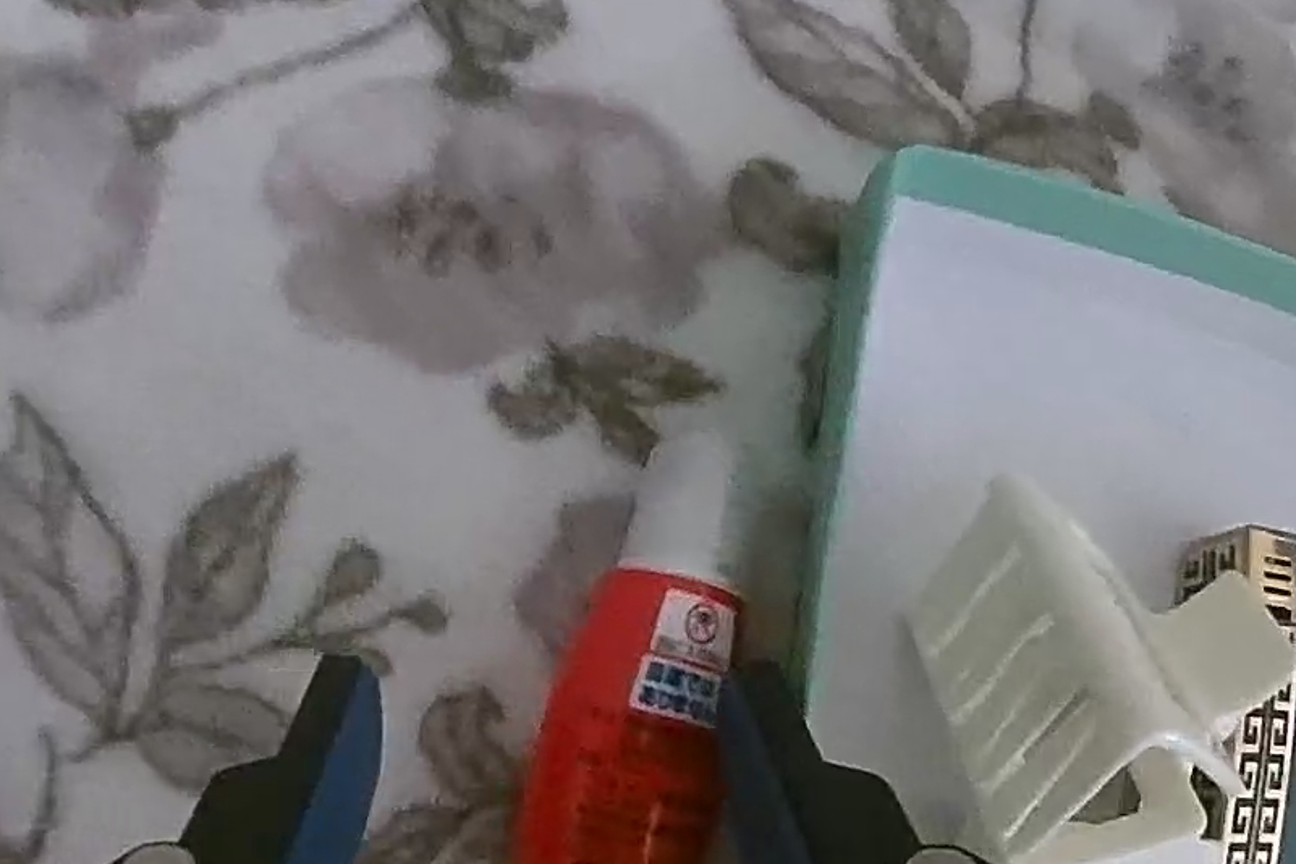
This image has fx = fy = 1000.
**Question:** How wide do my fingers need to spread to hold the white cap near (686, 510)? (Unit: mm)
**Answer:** 15 mm

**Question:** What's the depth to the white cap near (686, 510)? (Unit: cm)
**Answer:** 14.1 cm

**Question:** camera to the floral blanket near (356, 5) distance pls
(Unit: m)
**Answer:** 0.180 m

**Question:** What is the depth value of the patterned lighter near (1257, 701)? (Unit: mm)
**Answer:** 112 mm

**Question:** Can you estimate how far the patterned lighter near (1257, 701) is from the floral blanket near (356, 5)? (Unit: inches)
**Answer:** 7.7 in

